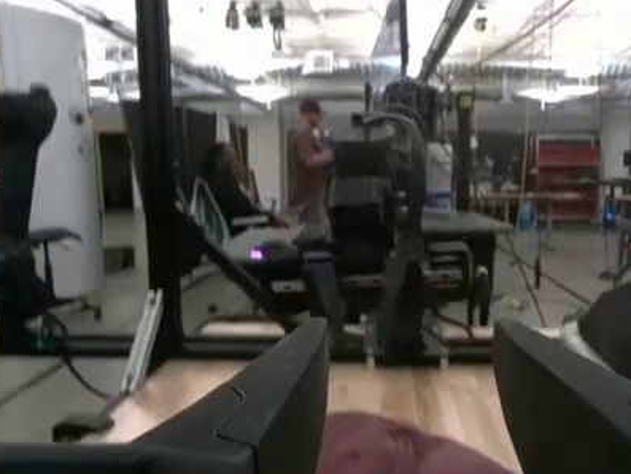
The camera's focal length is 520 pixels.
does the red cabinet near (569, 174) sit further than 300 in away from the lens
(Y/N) N
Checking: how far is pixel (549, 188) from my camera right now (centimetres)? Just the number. 467.5
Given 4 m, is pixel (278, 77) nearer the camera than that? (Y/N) N
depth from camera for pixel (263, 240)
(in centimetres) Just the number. 146.8
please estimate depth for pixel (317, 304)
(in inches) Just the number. 17.8
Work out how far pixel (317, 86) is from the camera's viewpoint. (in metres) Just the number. 4.805
